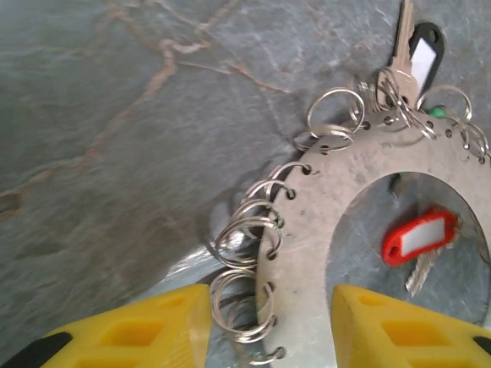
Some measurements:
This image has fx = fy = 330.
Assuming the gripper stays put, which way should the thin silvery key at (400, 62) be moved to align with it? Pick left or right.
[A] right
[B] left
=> B
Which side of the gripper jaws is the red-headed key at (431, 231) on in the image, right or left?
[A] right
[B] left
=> A
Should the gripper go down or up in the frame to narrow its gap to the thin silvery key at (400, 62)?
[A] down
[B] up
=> B
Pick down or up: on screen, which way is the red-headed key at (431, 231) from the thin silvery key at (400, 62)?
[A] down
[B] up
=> A
